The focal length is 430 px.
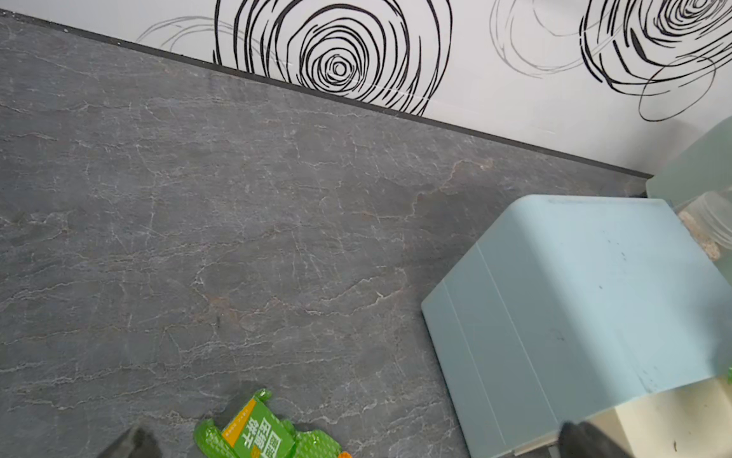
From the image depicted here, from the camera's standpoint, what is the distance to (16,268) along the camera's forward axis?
309 millimetres

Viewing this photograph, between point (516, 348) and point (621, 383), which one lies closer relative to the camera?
point (621, 383)

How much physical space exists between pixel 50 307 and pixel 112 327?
0.044 metres

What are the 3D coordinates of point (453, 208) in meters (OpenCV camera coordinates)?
(0.106, -0.024, 0.522)

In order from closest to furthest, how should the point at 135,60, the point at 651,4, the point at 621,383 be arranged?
the point at 621,383
the point at 135,60
the point at 651,4

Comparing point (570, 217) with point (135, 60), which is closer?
point (570, 217)

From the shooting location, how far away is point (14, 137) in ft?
1.189

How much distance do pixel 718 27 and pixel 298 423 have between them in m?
0.764

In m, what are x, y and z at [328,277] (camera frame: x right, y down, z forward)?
(-0.035, 0.041, 0.403)

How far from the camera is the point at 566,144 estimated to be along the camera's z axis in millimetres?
739

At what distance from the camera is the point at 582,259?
282 millimetres

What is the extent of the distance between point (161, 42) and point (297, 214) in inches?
11.21

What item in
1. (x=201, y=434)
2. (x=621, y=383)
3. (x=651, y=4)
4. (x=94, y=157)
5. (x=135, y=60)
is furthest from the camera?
(x=651, y=4)

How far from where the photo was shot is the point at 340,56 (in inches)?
22.17

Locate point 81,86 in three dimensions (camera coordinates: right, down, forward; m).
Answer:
(-0.289, -0.135, 0.418)

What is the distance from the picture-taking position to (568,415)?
0.267 meters

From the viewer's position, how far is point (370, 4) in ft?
1.708

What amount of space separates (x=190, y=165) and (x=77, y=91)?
0.134 m

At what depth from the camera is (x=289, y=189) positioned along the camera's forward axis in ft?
1.452

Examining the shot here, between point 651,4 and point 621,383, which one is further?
point 651,4

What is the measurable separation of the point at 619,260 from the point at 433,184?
263 millimetres

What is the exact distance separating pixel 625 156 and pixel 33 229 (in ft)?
2.858

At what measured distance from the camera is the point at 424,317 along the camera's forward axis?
1.332 ft
